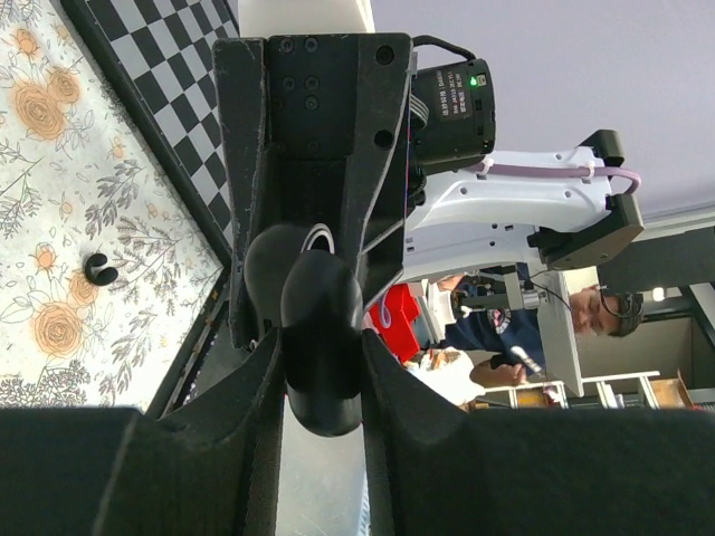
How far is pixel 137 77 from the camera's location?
1.481 ft

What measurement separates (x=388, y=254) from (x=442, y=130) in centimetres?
9.8

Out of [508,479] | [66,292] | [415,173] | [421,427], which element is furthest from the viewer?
[66,292]

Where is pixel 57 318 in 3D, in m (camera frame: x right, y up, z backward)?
(-0.223, -0.038, -0.342)

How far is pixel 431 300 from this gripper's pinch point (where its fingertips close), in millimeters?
1393

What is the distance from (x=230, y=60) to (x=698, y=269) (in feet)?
3.50

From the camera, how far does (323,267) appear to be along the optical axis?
0.13m

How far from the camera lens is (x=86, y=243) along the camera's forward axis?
0.38 meters

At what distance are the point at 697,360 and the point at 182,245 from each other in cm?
511.9

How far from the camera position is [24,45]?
1.179 feet

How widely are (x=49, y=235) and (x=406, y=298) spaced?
31.88 inches

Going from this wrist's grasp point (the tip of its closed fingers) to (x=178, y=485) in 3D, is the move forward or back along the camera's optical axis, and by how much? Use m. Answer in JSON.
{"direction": "back", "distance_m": 0.104}

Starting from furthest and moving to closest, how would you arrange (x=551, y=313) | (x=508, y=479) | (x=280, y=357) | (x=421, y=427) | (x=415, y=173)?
1. (x=551, y=313)
2. (x=415, y=173)
3. (x=280, y=357)
4. (x=421, y=427)
5. (x=508, y=479)

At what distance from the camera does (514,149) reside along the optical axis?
0.81 meters

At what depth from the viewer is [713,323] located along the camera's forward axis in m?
4.37

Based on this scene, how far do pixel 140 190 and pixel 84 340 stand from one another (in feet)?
0.53

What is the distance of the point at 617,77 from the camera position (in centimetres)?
72.5

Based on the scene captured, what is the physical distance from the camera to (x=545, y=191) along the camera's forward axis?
0.39 meters

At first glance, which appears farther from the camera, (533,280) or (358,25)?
(533,280)

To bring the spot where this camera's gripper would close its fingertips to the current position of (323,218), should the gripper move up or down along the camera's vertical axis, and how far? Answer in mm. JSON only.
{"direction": "up", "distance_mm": 42}

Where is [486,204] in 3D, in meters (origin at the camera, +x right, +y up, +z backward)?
(0.102, 0.050, -0.388)

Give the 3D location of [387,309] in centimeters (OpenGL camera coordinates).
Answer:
(6.1, -9.0, -103.2)

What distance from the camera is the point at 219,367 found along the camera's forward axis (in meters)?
0.51

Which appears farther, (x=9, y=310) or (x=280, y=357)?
(x=9, y=310)

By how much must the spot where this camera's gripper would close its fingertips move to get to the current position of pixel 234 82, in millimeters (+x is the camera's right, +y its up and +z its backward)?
(-38, 93, -37)

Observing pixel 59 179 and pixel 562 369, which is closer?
pixel 59 179

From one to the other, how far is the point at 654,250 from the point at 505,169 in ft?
2.46
